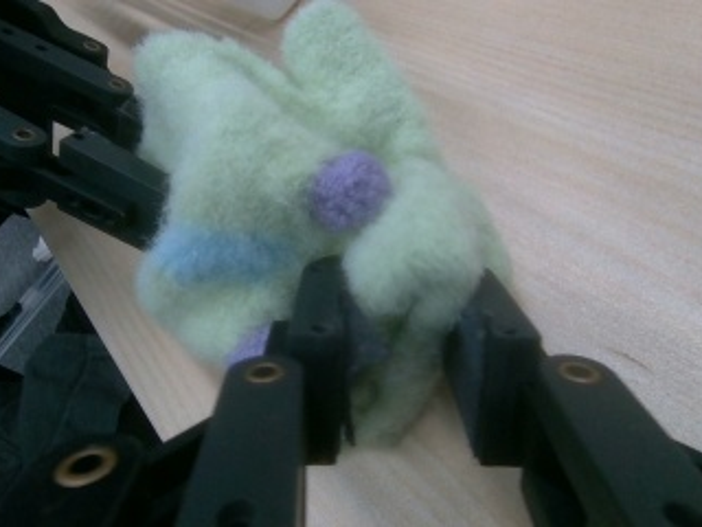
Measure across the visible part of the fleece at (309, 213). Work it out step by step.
Actual size ≈ 7.0 cm
Endpoints: (150, 313), (432, 138)
Size in pixels = √((432 − 150)² + (313 − 138)²) = 332 px
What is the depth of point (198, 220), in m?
0.091
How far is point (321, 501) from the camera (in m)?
0.115
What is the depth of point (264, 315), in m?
0.094
